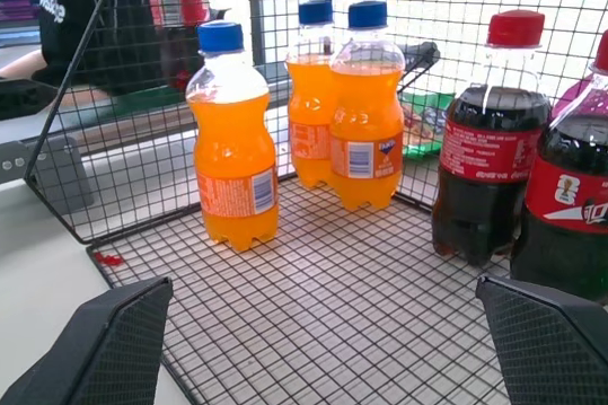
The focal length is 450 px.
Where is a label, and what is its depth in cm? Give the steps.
Location: (576, 201)
Endpoints: (583, 230), (592, 175)
Apparent size = √((592 - 583)² + (230 - 175)²) = 56 px
True size ≈ 3.0 cm
Distance = focal length × true size / apparent size = 450 × 3.0 / 56 = 24.1 cm
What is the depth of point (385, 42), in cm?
34.3
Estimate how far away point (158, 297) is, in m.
0.09
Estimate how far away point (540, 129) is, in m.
0.27
